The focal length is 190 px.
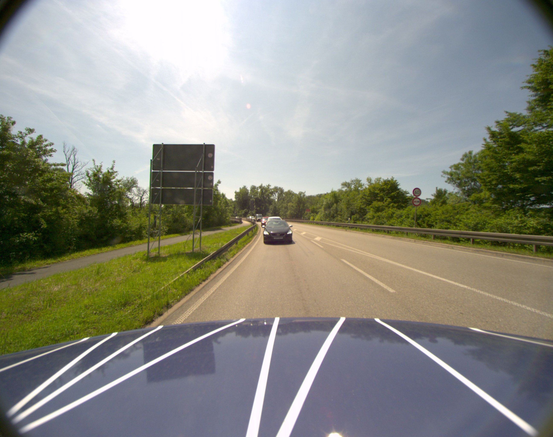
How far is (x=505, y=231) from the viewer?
9.40m

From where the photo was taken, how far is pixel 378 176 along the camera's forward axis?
31332 millimetres

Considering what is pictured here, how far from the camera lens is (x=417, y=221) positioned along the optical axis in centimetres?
1525

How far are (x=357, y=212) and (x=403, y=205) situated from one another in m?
5.53

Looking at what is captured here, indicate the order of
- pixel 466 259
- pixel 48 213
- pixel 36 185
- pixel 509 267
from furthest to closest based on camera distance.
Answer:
pixel 48 213 → pixel 36 185 → pixel 466 259 → pixel 509 267

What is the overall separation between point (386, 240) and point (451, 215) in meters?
4.71

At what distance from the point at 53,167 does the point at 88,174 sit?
15.3ft

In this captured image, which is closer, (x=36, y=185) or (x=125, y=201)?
(x=36, y=185)

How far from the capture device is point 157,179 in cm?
908

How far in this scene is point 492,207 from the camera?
10.3 metres

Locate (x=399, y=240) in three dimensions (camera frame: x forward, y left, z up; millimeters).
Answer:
(12092, -7613, -1249)

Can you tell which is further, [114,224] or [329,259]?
[114,224]

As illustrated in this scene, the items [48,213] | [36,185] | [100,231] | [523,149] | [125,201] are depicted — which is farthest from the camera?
[125,201]

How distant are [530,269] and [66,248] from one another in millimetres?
19142

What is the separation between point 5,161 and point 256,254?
11340 mm

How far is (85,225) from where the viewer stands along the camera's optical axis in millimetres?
11544

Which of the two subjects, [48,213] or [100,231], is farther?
[100,231]

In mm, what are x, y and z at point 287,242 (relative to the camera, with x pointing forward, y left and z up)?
(11284, -556, -1250)

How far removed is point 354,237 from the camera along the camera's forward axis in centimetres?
1521

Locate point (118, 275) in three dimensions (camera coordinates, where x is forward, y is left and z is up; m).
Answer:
(6.06, 4.97, -1.70)

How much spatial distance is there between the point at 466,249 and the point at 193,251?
39.7 feet

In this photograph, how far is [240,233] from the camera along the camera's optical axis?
1820 cm

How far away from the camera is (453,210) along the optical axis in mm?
12907
